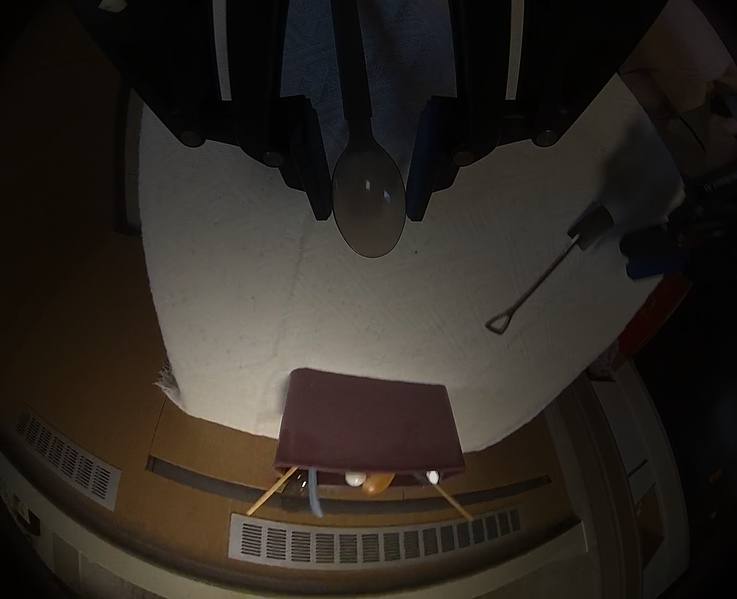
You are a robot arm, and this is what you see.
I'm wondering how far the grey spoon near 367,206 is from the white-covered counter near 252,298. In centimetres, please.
14.5
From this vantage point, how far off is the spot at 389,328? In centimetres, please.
23.9
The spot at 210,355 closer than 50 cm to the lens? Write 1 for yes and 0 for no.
1
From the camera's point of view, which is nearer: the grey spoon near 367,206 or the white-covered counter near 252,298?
grey spoon
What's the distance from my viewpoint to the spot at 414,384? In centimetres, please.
29.4
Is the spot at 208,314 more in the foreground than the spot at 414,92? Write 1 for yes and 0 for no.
0
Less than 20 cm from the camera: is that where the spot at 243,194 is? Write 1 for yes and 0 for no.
1
